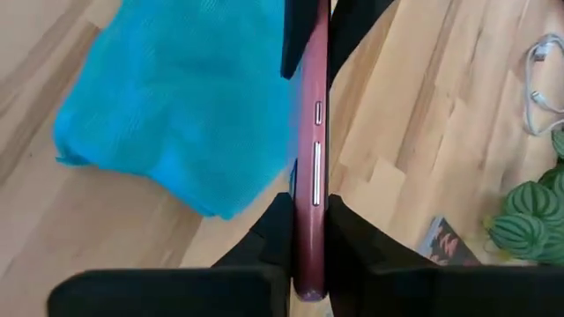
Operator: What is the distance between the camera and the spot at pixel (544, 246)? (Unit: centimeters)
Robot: approximately 31.1 centimeters
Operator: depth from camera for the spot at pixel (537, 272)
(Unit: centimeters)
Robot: approximately 3.4 centimeters
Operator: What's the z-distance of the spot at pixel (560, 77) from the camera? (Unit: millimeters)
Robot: approximately 506 millimeters
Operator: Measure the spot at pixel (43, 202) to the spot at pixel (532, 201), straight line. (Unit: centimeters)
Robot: approximately 47.3 centimeters
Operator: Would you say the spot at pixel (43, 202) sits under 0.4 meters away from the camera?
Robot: yes
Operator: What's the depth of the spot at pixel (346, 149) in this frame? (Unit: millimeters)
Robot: approximately 281 millimeters
